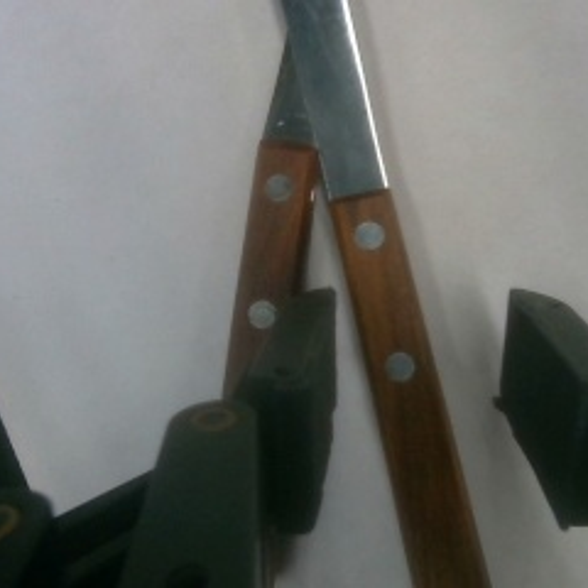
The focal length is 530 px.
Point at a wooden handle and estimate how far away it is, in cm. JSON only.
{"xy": [434, 510], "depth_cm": 11.1}
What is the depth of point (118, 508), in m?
0.063
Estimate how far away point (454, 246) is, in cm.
12.1
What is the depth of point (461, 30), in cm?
12.2
